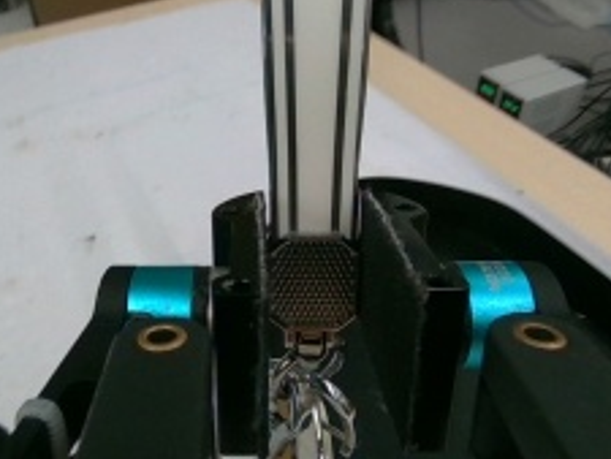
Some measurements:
Q: Tell me the distance from the camera to the white strap near [316, 61]. Measure in metres. Format: JSON
A: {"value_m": 0.080}
Q: Am I right that point [142, 107] is closer to the camera than the metal clasp near [310, 286], or not? Format: JSON
A: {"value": false}
Q: Tell me if point [23, 253] is farther away than point [539, 289]. Format: JSON
A: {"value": true}
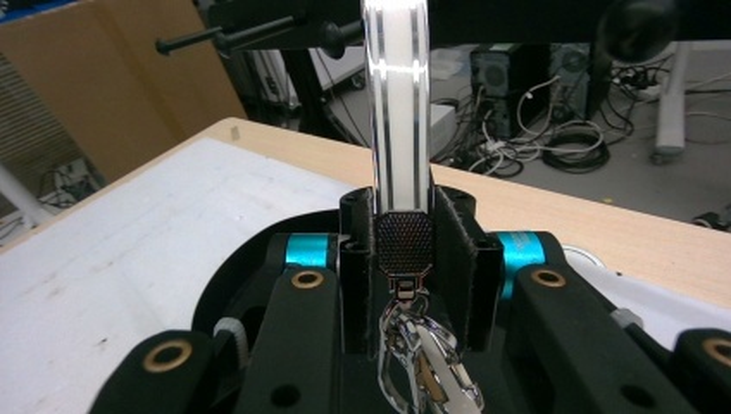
Q: Tell me the distance from the camera to the metal clasp near [423, 354]. Measure in metres. Format: JSON
A: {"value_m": 0.090}
Q: Am I right that the white key strap near [395, 104] is closer to the camera than point [40, 33], or not? Format: JSON
A: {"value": true}
Q: Tell me if point [497, 206] is farther away than point [123, 71]. Format: JSON
A: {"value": false}
